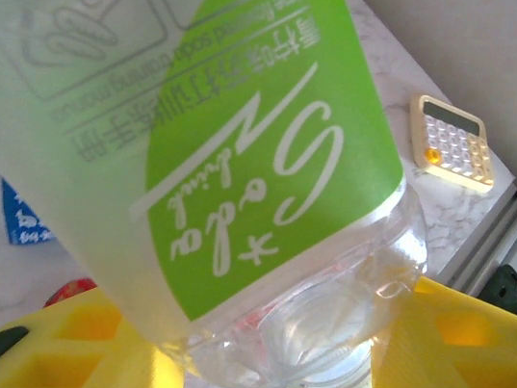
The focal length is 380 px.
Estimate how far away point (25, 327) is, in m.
0.06
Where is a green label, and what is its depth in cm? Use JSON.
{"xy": [277, 155], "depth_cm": 5.4}
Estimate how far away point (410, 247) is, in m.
0.07
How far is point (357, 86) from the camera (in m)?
0.06
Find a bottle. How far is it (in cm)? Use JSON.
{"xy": [174, 100], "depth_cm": 5.1}
